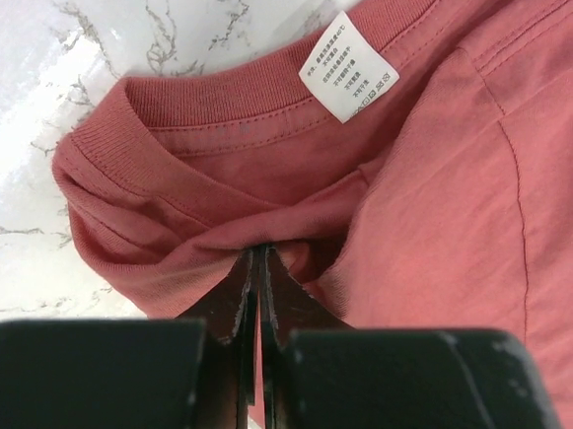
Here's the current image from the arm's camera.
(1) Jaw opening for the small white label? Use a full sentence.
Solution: The real width of the small white label is roughly 0.026 metres.
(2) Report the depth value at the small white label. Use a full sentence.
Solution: From the viewpoint of this photo, the small white label is 0.133 metres away.
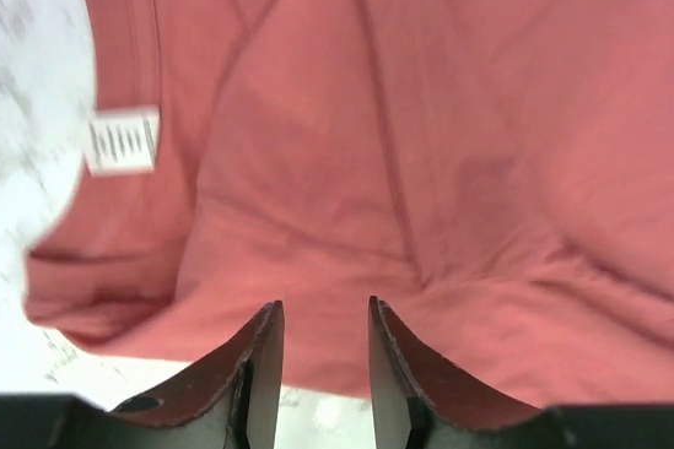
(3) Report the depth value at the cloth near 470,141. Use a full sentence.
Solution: From the viewpoint of this photo, the cloth near 470,141 is 0.246 metres away.
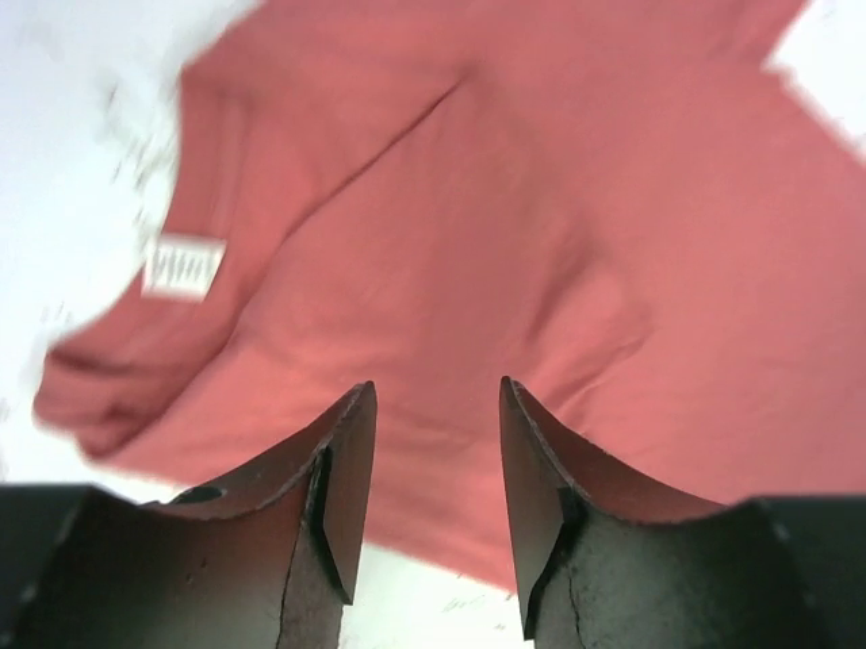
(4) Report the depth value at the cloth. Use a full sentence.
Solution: From the viewpoint of this photo, the cloth is 0.304 metres away.
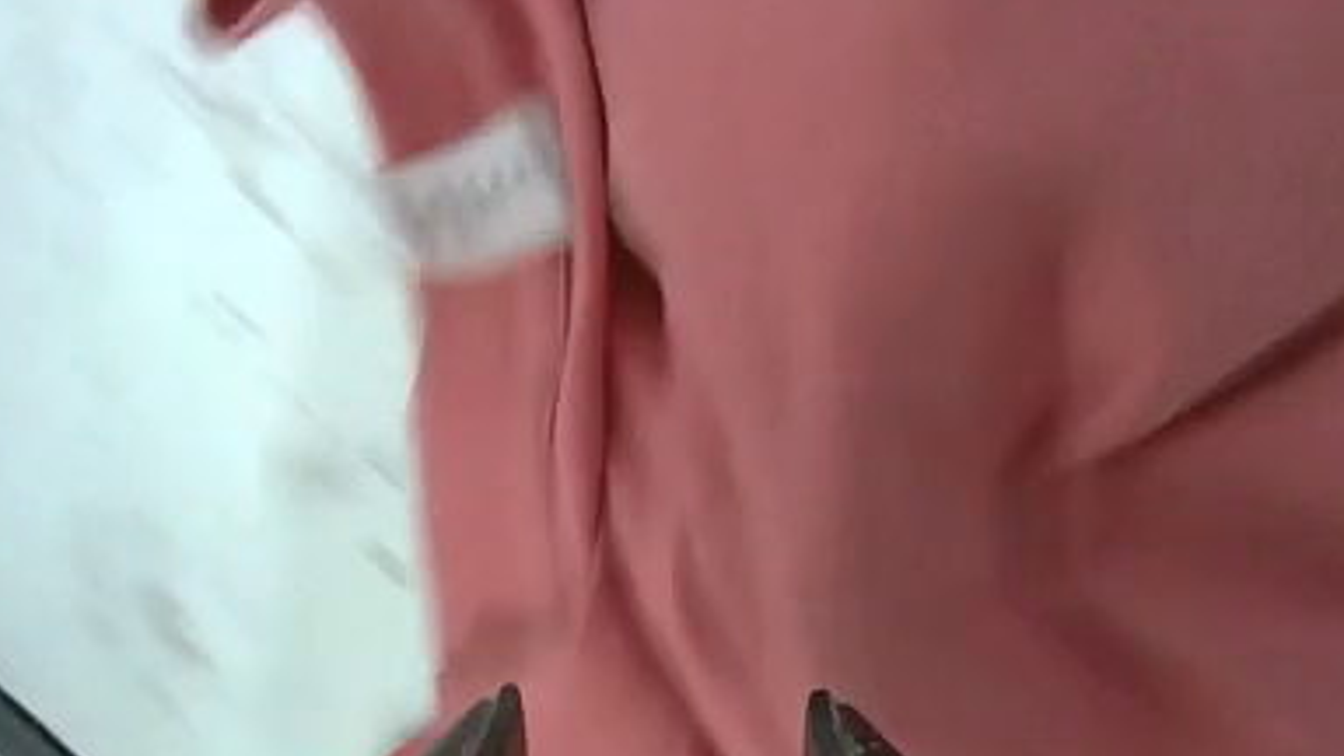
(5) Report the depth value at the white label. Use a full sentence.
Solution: From the viewpoint of this photo, the white label is 0.284 metres away.
